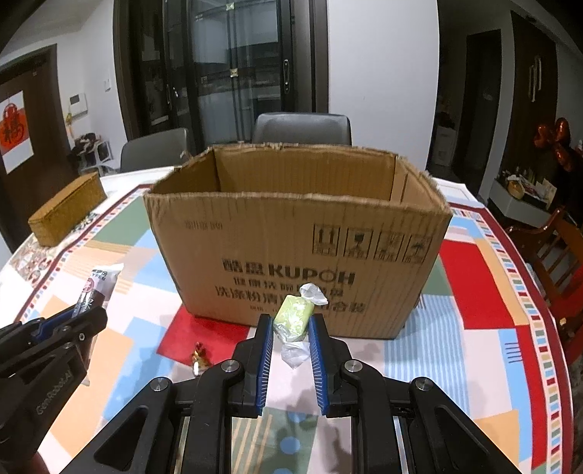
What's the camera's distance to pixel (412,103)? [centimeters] 101.7 cm.
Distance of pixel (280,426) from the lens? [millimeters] Its depth is about 156 mm.
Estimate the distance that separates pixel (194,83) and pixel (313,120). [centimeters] They're about 107.6 cm apart.
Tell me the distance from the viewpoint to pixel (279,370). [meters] Looks like 0.202 m.
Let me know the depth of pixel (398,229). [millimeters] It's about 140 mm away.
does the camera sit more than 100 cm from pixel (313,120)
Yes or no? no
